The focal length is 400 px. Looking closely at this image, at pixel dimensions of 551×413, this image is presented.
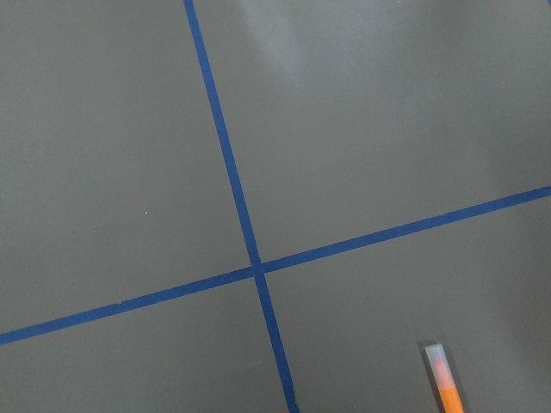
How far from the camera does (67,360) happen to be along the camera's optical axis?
14.57 inches

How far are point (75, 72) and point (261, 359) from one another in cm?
35.6

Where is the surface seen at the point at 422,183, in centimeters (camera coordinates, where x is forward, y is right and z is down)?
(40.4, 14.8, -2.5)

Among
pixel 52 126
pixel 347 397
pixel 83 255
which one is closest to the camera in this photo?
pixel 347 397

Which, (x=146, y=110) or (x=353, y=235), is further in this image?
(x=146, y=110)

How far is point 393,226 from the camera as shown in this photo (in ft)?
1.296

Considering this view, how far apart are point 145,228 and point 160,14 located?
0.791ft

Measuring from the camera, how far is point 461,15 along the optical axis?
0.442m

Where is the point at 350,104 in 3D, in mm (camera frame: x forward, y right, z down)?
(421, 79, -109)

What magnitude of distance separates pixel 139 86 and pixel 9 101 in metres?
0.138

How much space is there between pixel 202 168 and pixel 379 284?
209 millimetres

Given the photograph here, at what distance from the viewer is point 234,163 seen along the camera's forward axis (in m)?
0.408

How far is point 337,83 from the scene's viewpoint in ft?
1.398

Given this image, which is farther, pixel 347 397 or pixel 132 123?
pixel 132 123

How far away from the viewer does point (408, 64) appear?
1.413 feet

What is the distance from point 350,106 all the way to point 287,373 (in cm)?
27.4

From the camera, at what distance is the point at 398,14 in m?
0.443

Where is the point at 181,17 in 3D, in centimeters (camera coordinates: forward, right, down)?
(44.3, -10.5, -21.2)

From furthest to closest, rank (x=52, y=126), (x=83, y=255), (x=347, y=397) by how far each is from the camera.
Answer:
1. (x=52, y=126)
2. (x=83, y=255)
3. (x=347, y=397)

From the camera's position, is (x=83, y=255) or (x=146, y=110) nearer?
(x=83, y=255)

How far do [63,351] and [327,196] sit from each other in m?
0.291

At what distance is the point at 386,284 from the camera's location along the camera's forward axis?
384 millimetres

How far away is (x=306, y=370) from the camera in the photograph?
0.368 metres
